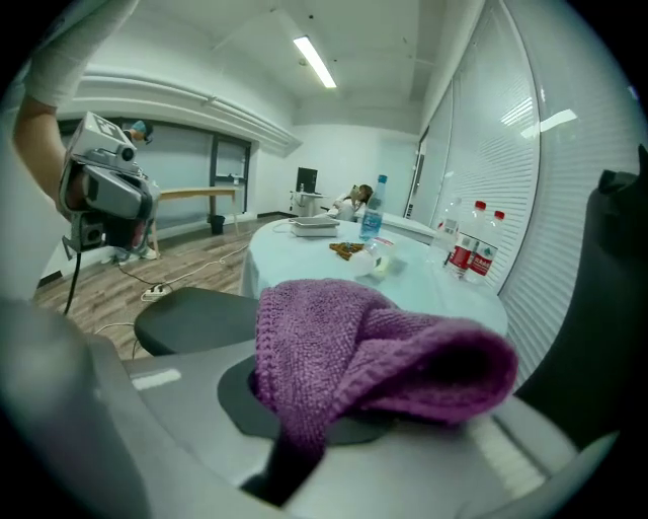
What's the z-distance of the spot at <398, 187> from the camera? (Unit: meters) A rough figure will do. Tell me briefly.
Roughly 2.9 meters from the viewpoint.

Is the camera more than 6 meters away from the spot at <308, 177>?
no

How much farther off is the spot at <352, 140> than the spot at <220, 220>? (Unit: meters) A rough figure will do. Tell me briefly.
Looks like 0.7 meters.

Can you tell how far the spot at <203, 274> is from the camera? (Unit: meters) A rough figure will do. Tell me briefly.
1.3 meters.

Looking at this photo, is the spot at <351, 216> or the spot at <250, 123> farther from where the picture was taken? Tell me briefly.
The spot at <250, 123> sits farther back.

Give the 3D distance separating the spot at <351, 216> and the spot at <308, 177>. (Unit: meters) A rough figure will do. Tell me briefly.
~1.9 meters

